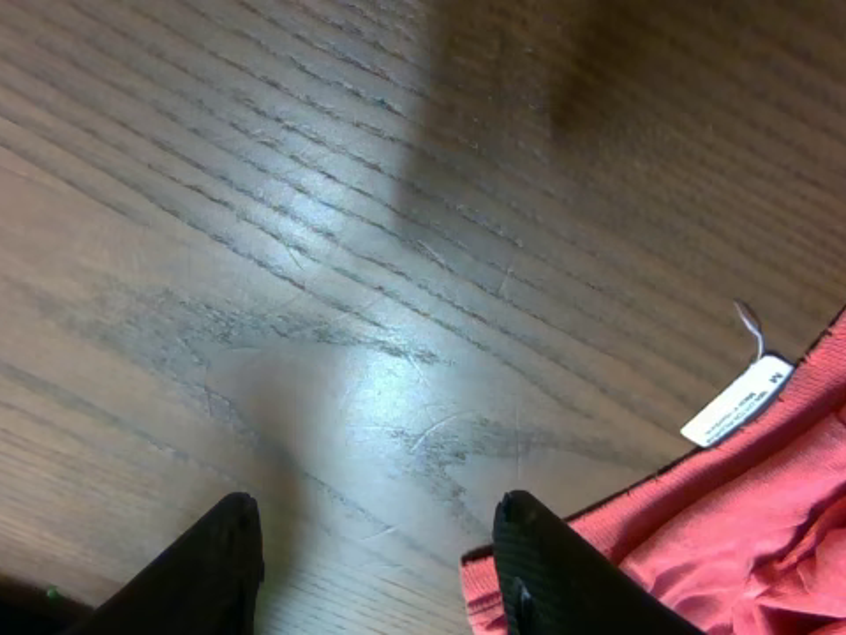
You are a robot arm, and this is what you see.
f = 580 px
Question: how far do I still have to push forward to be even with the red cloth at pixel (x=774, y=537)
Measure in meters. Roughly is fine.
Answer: About 0.05 m.

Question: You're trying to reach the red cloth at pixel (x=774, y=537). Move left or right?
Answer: Right.

